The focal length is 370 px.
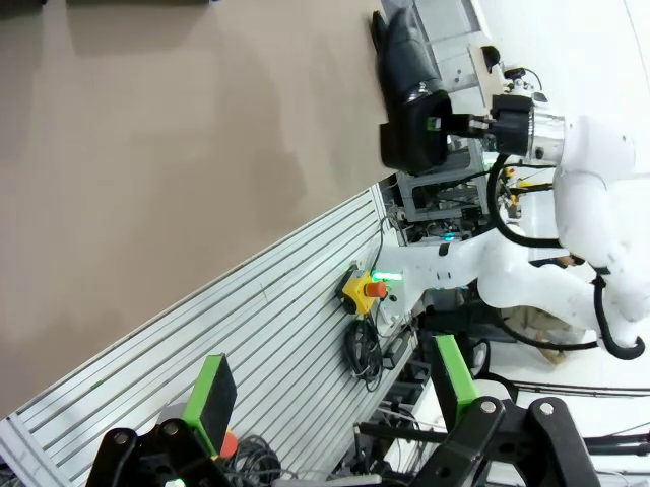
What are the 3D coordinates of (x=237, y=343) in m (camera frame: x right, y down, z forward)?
(-0.155, 0.164, 0.620)

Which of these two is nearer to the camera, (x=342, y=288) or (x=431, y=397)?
(x=342, y=288)

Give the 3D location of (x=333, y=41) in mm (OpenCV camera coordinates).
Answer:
(15, -421, 667)

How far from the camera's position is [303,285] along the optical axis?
0.767 m

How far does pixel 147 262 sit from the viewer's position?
1.180 ft

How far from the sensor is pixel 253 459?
596mm

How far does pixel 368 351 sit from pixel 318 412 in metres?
0.203

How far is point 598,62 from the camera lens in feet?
7.834

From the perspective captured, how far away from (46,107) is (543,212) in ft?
9.644

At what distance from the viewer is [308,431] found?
0.753 metres

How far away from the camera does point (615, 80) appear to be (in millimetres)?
2349

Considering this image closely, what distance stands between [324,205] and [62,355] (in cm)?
45.2

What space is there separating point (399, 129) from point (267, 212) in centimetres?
22.3

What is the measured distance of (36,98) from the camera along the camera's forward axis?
9.98 inches

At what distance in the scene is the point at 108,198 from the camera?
0.324 meters

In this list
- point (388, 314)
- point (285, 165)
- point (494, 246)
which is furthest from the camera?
point (388, 314)

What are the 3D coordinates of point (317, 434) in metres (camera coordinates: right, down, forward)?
(-0.020, 0.425, 0.776)

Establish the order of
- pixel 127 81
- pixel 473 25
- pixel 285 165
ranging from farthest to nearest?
pixel 473 25 > pixel 285 165 > pixel 127 81

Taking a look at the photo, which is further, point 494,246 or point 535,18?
point 535,18

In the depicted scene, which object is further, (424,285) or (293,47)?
(424,285)

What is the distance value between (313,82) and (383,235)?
1.772ft

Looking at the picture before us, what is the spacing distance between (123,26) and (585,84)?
3.660 m

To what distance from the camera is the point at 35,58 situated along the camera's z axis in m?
0.245
